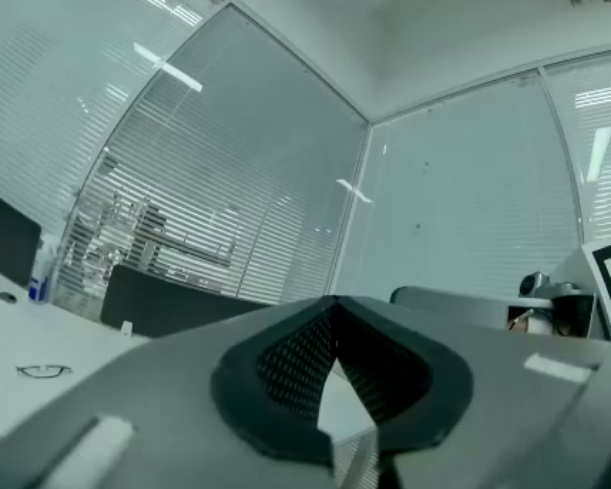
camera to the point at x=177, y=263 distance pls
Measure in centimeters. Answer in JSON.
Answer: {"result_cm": 80.4}
